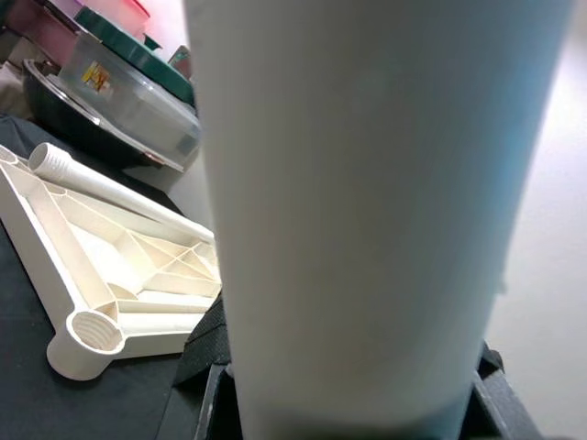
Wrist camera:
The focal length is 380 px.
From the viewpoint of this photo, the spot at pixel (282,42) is 0.05 m away.
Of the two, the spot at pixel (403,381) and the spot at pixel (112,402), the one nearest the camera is the spot at pixel (403,381).
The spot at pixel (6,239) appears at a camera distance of 0.43 m.
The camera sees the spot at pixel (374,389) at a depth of 0.06 m.
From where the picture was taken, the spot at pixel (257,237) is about 0.06 m away.
